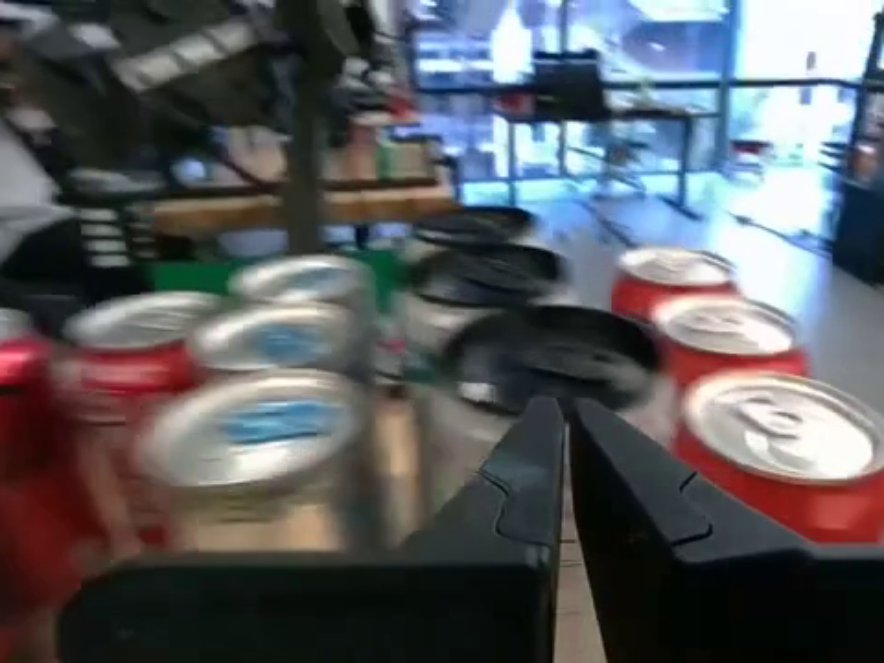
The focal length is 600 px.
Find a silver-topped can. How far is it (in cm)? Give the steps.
Pixel: (255, 459)
Edge pixels: (139, 460), (369, 460)
Size in pixels = 369 − 139 = 230 px
Physical size ≈ 5.4 cm
Distance = focal length × physical size / size in pixels = 600 × 5.4 / 230 = 14.1 cm
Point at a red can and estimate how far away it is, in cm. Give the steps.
Pixel: (663, 273)
Edge pixels: (614, 284), (735, 284)
Size in pixels = 735 − 614 = 121 px
Physical size ≈ 5.6 cm
Distance = focal length × physical size / size in pixels = 600 × 5.6 / 121 = 27.8 cm
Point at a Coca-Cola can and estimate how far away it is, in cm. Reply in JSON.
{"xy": [0, 420], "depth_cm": 22.0}
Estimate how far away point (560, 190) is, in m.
4.264
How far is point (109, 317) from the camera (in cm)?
24.8
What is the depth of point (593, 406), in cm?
10.0
